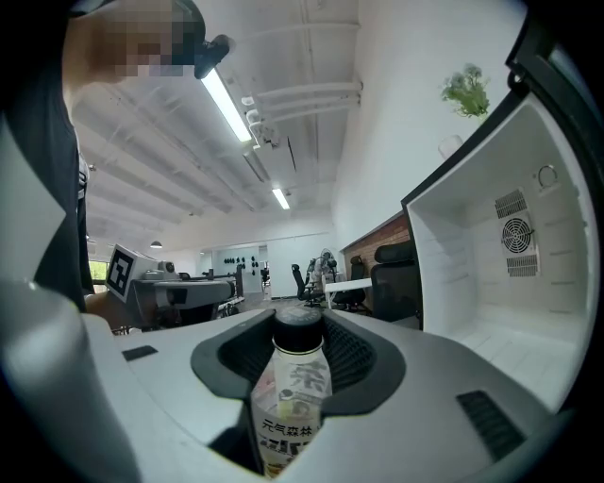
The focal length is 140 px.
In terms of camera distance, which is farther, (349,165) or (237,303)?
(237,303)

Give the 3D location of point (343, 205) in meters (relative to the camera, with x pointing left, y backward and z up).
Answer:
(-1.013, -3.164, 0.838)

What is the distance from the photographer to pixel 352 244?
3259 millimetres

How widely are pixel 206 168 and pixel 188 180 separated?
1.179 meters

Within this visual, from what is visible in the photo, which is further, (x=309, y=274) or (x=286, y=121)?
(x=309, y=274)

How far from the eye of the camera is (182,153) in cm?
203.7

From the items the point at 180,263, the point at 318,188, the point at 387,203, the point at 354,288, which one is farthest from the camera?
the point at 180,263

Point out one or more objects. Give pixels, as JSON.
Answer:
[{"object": "pale bottle", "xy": [293, 400]}]

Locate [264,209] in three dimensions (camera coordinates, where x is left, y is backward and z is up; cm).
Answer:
(139.6, -542.7, 123.6)

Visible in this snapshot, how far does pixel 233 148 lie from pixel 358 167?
2.436m

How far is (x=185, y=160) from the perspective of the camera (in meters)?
2.491

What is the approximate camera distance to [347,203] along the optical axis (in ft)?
9.277

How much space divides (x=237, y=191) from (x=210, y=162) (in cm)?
127.1

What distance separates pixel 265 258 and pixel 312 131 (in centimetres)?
458.1

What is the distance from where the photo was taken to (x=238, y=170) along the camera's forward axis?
3216mm

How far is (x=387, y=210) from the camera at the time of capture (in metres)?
1.336

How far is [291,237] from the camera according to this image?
16.909ft

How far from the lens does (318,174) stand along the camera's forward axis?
326.1 centimetres
